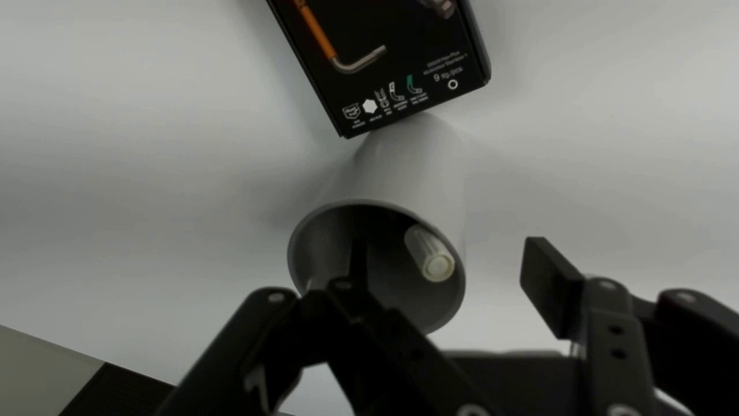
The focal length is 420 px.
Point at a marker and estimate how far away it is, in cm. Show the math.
Position in the image: (430, 255)
Edges: (414, 225), (445, 280)
Size in pixels = sqrt((445 - 414)^2 + (280 - 225)^2) = 63 px
Real size: about 2.7 cm
Depth = focal length * real size / size in pixels = 420 * 2.7 / 63 = 18.0 cm
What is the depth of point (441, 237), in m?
0.172
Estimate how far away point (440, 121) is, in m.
0.278
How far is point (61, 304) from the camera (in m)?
0.516
